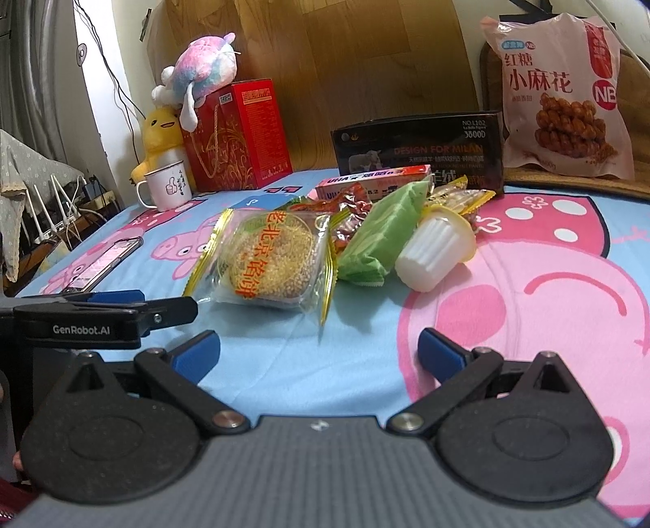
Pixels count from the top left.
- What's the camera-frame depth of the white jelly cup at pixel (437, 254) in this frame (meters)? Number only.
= 0.168
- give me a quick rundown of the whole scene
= A black gripper with blue pads faces a blue and pink cartoon-print sheet with wrapped snacks and a small white cup in the middle. Behind them are a mug, plush toys, a red box, a black box and a large pink snack bag. A phone lies on the left side, with a wooden panel at the back.
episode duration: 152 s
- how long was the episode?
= 152 s
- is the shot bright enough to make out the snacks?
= Yes, well lit
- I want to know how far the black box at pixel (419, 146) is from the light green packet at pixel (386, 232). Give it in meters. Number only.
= 0.178
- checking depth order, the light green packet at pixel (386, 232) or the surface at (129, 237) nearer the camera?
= light green packet at pixel (386, 232)
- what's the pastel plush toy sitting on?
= It's sitting on the red box.
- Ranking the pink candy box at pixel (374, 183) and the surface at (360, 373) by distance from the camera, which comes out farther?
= pink candy box at pixel (374, 183)
